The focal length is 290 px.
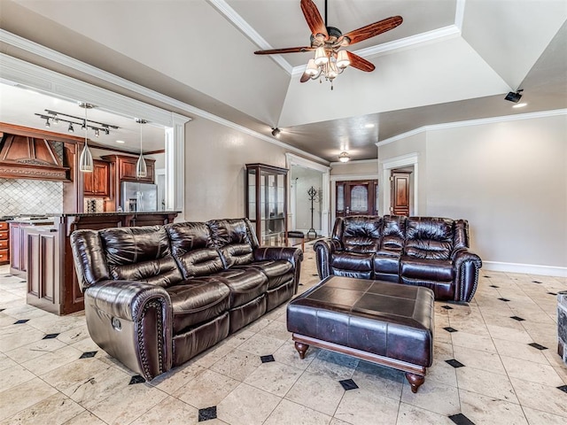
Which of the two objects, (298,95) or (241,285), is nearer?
(241,285)

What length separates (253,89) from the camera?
4.37 m

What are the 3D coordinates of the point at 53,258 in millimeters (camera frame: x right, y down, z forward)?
(-2518, 500, 3146)

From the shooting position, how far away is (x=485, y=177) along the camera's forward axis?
5.10m

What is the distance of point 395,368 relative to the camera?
190cm

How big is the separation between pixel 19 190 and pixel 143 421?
652 cm

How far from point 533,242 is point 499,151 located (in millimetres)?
1638

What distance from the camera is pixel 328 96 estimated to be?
4.75m

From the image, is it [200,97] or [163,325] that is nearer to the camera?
[163,325]

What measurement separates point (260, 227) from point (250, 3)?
11.7 ft

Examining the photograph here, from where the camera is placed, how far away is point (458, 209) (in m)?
5.30

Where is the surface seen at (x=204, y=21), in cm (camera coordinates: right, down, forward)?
(-85, -204, 307)

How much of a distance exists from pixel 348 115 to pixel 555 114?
3.32 meters

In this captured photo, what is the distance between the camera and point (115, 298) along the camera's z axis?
1.91 metres

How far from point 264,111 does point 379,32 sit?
8.53 ft

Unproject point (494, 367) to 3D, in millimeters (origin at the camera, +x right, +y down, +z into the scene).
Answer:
(1556, 1145, 2115)

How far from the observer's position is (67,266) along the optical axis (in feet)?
10.2

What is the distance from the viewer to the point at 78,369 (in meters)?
2.10

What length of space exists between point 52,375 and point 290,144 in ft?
19.6

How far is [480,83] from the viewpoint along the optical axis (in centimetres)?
381

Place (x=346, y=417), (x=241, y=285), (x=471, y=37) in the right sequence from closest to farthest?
(x=346, y=417)
(x=241, y=285)
(x=471, y=37)

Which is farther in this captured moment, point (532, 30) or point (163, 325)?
point (532, 30)

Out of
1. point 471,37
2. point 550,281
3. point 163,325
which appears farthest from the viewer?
point 550,281
